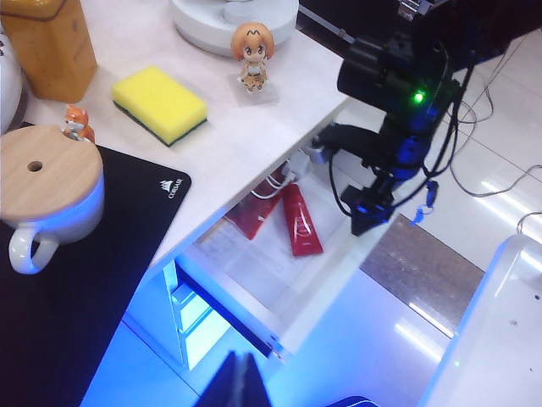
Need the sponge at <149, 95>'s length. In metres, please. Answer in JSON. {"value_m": 0.103}
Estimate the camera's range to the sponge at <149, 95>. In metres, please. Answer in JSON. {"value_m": 0.477}
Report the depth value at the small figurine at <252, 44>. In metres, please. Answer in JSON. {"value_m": 0.486}
